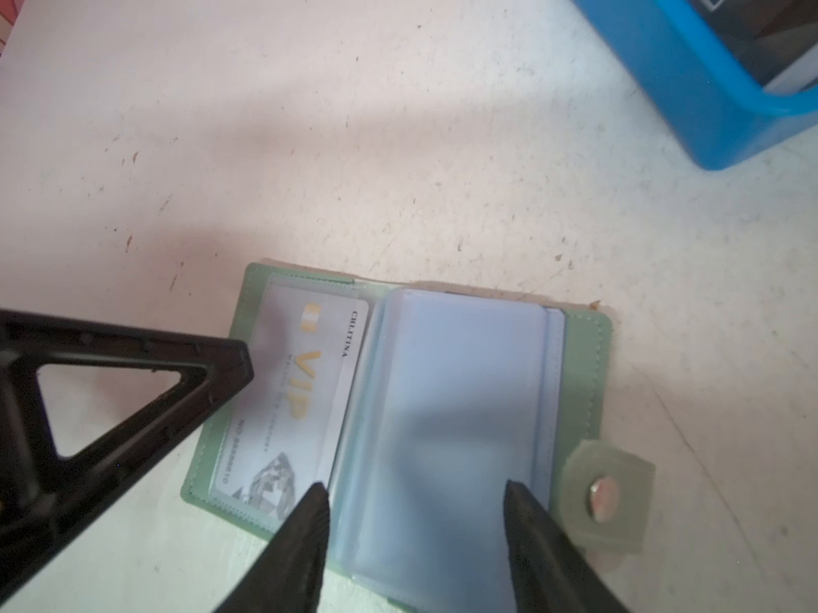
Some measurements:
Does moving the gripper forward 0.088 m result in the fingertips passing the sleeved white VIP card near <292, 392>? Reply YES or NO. YES.
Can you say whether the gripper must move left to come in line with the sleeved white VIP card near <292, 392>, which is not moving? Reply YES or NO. YES.
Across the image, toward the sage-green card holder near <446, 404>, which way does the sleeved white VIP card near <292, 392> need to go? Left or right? Right.
